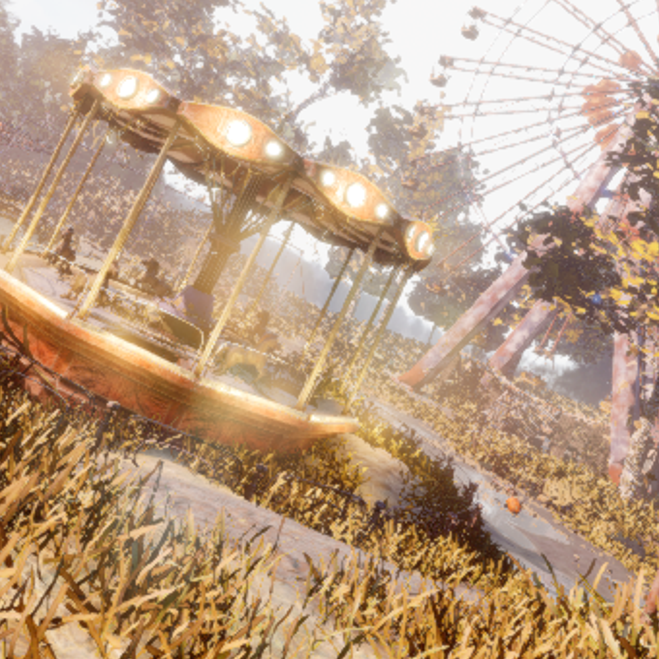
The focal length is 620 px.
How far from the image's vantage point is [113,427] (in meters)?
8.55

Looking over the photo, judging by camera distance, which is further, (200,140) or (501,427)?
(501,427)

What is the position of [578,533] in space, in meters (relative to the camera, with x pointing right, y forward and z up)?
(8.69, 23.54, -6.86)

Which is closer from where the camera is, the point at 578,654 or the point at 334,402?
the point at 578,654

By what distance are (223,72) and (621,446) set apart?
45.5 m

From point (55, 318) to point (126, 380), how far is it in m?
1.38

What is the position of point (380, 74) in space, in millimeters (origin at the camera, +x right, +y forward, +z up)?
(5988, 68627, 29994)

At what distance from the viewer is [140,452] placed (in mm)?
8801

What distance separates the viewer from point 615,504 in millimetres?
26941

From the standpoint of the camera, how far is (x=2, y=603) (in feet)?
10.4

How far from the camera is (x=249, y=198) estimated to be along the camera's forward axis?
1251cm

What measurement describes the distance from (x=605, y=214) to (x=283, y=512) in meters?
45.1

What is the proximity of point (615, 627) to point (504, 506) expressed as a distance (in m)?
14.7

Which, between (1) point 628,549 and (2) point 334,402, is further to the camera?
(1) point 628,549

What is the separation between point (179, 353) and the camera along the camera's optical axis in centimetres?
1087

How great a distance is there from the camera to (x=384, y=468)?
485 inches

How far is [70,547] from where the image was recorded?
392 cm

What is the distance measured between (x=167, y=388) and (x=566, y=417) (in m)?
36.9

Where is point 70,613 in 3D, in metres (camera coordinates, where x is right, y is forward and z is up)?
(-1.30, 3.36, -1.38)

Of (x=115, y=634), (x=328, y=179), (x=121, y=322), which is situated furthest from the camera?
(x=121, y=322)

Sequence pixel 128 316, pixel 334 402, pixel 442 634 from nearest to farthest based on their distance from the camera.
pixel 442 634, pixel 128 316, pixel 334 402

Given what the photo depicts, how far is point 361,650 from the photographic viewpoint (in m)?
4.62

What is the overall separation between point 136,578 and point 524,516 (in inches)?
801
